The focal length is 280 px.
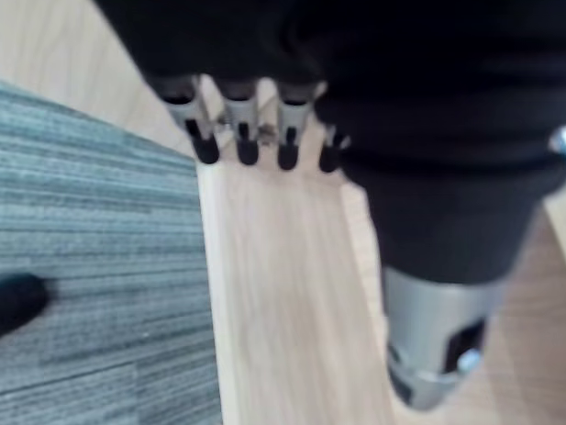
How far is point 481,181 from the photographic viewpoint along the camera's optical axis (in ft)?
0.126

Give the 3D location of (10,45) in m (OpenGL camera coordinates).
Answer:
(-0.286, 0.175, -0.292)

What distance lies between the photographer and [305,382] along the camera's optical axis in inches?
18.10

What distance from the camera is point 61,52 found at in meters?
0.303

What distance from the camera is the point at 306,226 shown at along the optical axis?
58.4 cm

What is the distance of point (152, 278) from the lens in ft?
1.400

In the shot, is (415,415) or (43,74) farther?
(415,415)

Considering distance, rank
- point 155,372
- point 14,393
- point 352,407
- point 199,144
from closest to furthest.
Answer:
point 199,144 → point 14,393 → point 155,372 → point 352,407

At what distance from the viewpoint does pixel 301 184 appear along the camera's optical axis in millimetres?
616

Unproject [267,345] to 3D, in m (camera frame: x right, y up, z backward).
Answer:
(-0.026, -0.212, -0.439)

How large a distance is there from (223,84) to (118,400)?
43.3 centimetres

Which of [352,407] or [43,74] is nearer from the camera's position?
[43,74]

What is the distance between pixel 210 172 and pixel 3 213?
0.911 ft

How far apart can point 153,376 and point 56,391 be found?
0.360ft

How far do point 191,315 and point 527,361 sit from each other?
0.522 meters

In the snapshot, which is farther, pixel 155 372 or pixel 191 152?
pixel 191 152

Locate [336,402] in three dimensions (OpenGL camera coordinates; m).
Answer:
(0.095, -0.340, -0.487)

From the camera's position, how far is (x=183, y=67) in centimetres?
7.0

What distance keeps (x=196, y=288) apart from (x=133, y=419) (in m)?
0.187

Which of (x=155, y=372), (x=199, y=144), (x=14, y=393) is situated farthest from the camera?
(x=155, y=372)

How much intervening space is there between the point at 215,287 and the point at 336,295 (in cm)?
25.5

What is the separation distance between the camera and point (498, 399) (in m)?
0.429

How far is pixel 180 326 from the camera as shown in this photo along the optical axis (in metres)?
0.430
